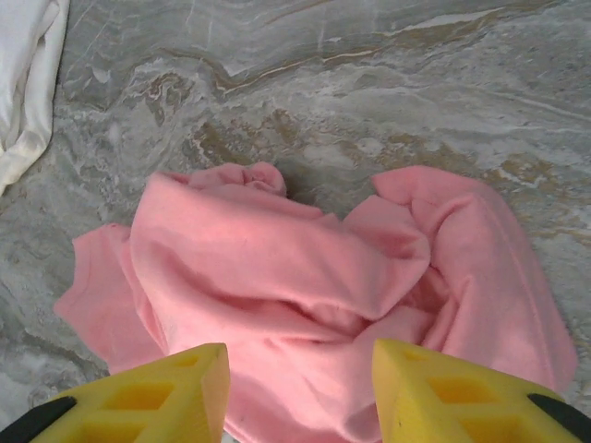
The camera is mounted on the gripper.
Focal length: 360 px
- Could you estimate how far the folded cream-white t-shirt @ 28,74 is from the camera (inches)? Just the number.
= 15.1
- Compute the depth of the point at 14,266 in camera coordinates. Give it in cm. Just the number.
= 37.8
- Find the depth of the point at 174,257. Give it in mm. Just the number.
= 189
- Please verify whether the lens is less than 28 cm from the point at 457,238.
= Yep.
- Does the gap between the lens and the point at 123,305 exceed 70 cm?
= Nope.
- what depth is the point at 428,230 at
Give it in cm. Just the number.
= 19.9
